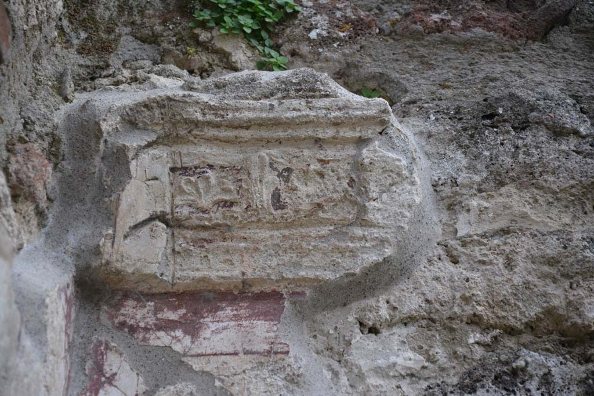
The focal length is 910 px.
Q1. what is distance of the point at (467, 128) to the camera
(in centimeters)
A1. 118.3

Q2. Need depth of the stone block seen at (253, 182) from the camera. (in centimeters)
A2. 109.2

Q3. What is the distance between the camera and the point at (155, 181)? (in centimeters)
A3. 107.7

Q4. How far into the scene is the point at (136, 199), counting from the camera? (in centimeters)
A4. 106.2

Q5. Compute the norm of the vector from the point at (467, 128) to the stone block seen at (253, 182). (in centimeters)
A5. 29.7

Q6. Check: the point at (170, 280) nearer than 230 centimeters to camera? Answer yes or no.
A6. Yes.

